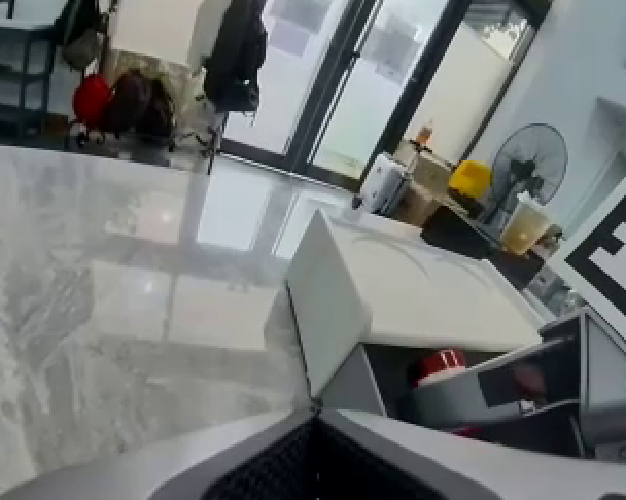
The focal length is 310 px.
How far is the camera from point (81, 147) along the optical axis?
178.3 centimetres

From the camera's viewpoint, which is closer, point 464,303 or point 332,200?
point 464,303

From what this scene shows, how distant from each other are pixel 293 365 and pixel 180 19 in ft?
8.436

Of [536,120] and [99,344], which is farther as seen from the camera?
[536,120]

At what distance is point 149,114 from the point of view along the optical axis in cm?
201.5

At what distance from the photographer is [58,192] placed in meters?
0.278

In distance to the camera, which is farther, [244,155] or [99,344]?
[244,155]

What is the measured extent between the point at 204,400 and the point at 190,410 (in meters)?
0.012

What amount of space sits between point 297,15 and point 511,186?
2.365 meters

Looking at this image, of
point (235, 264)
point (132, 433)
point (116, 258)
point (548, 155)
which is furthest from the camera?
point (548, 155)

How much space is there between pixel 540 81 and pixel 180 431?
12.414 ft

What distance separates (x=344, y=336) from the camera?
0.623 ft

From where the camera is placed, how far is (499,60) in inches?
103.12

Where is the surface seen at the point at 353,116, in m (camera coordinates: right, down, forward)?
(0.364, -1.225, 2.701)

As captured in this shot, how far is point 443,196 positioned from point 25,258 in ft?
9.550

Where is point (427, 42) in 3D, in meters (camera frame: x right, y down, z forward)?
(1.021, -1.879, 2.414)

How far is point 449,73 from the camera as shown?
102.66 inches

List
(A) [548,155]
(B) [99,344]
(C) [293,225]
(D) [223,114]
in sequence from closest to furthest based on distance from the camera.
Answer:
1. (B) [99,344]
2. (C) [293,225]
3. (D) [223,114]
4. (A) [548,155]

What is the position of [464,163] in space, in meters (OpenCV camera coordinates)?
(1.520, -0.879, 2.895)

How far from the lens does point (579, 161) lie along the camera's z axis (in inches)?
126.02

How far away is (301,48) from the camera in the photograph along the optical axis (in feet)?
7.456

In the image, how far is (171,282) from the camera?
24.6 centimetres

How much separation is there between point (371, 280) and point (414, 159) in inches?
97.78
